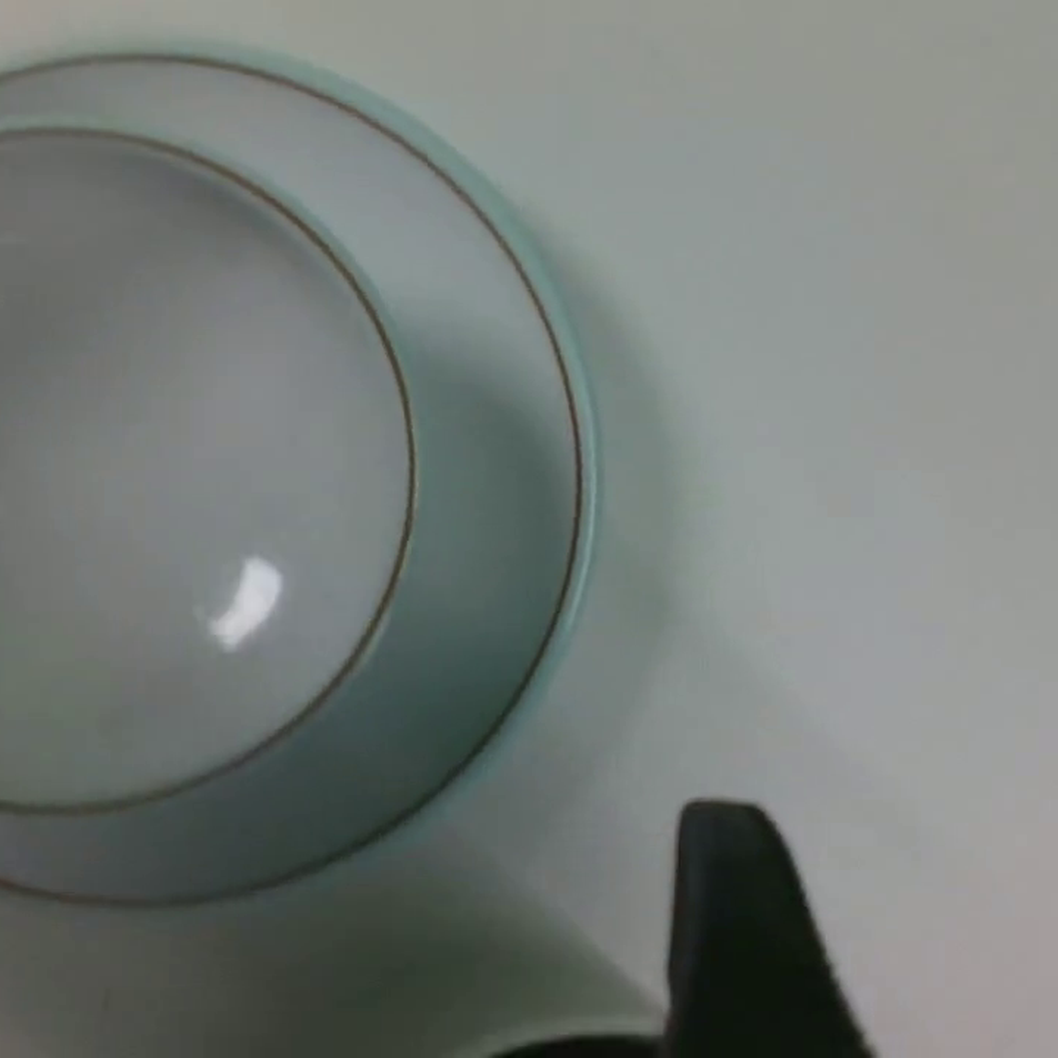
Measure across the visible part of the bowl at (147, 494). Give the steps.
Physical size: about 17.9 cm
Edges: (43, 70), (248, 889)
Size in pixels = sqrt((248 - 43)^2 + (889 - 70)^2) = 844 px
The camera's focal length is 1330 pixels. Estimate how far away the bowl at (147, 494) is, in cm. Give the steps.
Depth = focal length * physical size / size in pixels = 1330 * 17.9 / 844 = 28.2 cm
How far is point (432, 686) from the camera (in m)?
0.29
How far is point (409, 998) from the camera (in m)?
0.30
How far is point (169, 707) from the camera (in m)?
0.27
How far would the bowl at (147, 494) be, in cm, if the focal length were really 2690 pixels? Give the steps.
Depth = focal length * physical size / size in pixels = 2690 * 17.9 / 844 = 57.1 cm
